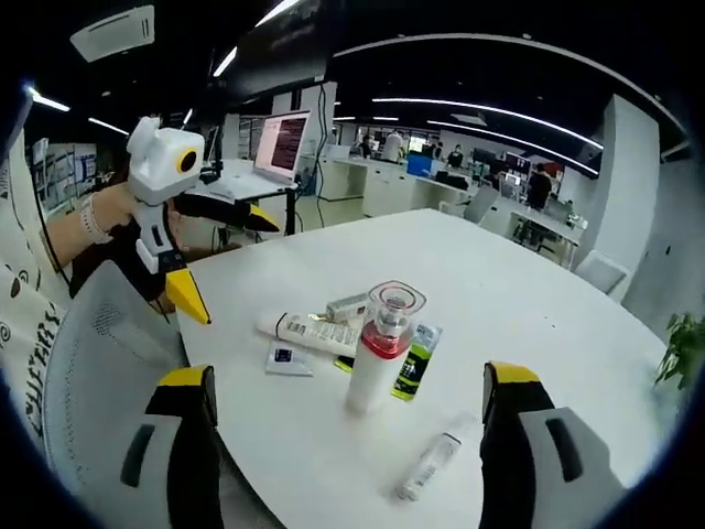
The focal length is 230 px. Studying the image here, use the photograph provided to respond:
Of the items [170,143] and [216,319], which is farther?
[216,319]

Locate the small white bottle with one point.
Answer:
[432,466]

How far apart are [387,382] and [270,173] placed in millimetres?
761

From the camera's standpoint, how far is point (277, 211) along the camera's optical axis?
2.045m

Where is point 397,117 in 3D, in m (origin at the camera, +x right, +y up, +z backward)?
(1.159, 3.573, -4.749)

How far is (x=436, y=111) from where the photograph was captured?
4.460 meters

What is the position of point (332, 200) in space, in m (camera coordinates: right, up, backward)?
(-0.281, 1.071, -3.740)

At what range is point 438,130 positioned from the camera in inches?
187.46

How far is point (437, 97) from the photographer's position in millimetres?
3730

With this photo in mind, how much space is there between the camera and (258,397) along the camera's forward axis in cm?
23.6

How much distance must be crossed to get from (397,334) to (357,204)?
12.128ft

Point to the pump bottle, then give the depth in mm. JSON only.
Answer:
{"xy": [380, 358], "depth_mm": 177}

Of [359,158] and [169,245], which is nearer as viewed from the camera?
[169,245]

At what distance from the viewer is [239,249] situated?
56.0 cm

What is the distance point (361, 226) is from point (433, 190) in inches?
92.30

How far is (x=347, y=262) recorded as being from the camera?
557 mm

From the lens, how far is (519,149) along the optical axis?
4.051 metres

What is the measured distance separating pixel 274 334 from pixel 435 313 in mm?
288
